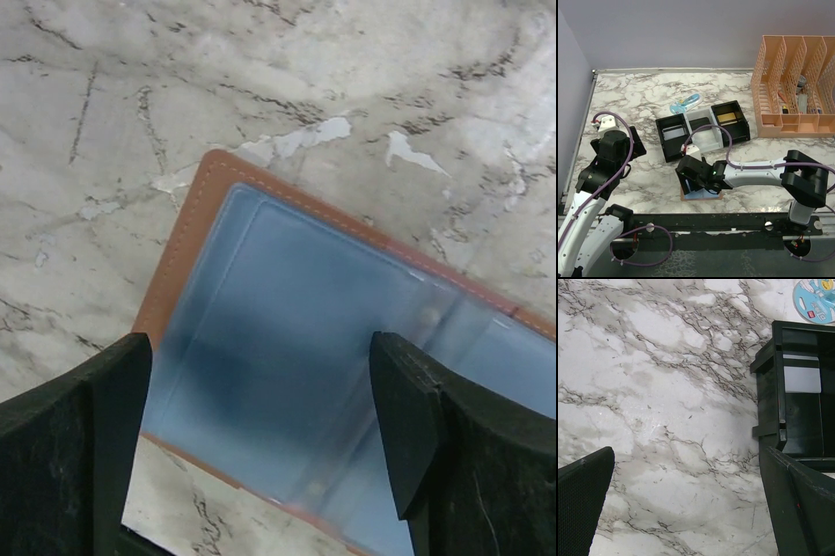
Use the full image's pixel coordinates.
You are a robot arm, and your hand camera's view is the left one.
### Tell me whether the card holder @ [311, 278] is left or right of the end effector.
Right.

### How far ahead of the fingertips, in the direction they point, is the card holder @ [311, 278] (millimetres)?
Around 19 mm.

